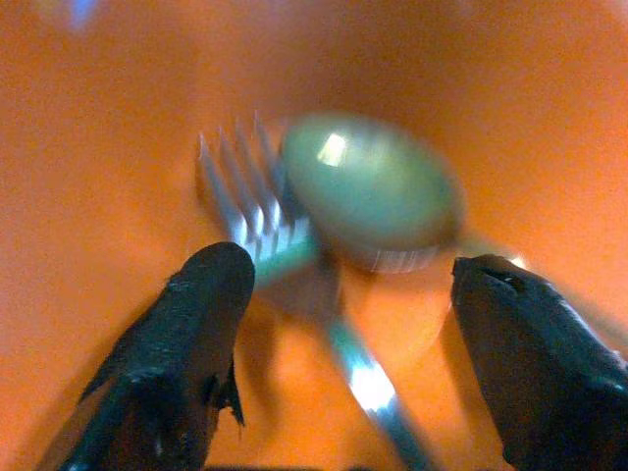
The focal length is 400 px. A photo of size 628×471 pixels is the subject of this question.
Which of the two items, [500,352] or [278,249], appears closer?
[500,352]

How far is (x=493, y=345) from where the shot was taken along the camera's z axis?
0.268 feet

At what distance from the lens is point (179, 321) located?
0.065m

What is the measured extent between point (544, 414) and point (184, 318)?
0.202 feet

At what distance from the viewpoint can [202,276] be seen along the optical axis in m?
0.078

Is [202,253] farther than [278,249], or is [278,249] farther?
[278,249]

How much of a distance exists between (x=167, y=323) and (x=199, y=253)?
29 mm

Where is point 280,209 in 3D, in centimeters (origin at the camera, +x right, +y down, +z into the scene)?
(-1.3, -0.9, 13.5)

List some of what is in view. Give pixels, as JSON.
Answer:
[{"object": "fork", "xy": [240, 210]}]

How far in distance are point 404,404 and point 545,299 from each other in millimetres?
46

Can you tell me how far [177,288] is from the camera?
0.073 metres

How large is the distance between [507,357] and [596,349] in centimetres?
1.7

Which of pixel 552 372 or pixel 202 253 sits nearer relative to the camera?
pixel 552 372

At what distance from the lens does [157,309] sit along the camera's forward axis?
66mm

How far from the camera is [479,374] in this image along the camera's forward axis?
89 mm

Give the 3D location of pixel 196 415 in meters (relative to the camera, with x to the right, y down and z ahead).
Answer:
(-0.020, 0.029, 0.065)

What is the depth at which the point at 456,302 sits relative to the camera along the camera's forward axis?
10.1 cm

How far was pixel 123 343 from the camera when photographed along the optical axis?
60mm
